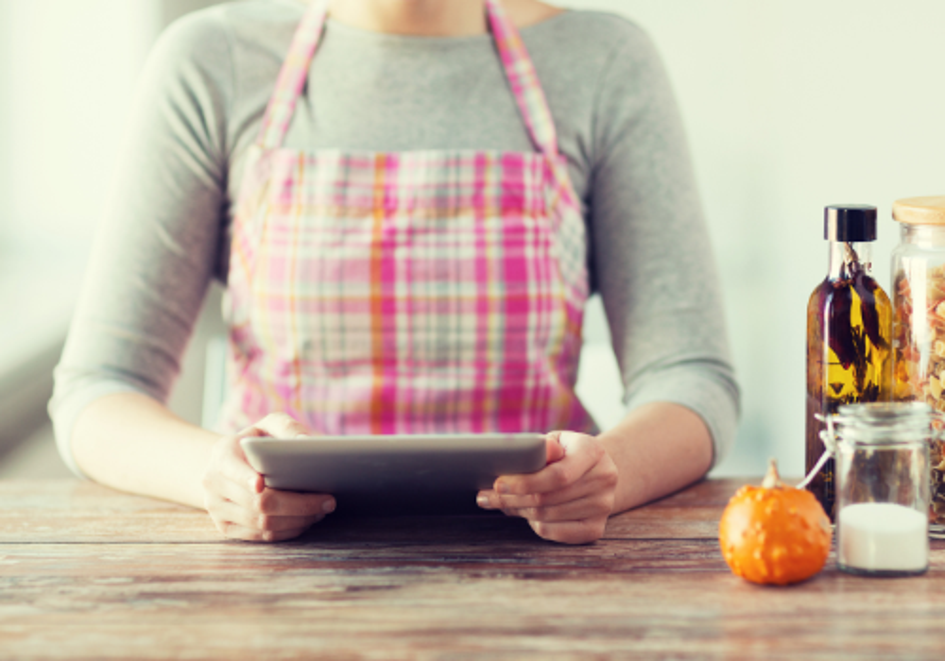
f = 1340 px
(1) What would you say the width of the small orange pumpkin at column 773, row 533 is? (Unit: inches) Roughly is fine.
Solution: Side to side, the width of the small orange pumpkin at column 773, row 533 is about 3 inches.
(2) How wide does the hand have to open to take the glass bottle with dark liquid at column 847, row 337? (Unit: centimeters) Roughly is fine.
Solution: From the image, the width of the glass bottle with dark liquid at column 847, row 337 is estimated at 6 centimeters.
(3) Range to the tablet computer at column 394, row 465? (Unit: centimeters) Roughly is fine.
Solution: The distance from the camera to the tablet computer at column 394, row 465 is 97 centimeters.
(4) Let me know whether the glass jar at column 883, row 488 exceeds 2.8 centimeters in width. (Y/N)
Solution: Y
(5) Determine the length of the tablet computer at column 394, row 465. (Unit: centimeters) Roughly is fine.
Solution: At its longest, the tablet computer at column 394, row 465 measures roughly 21 centimeters.
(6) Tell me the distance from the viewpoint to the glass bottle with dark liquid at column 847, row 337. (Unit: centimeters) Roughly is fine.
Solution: Seen from the camera, the glass bottle with dark liquid at column 847, row 337 lies at a depth of 103 centimeters.
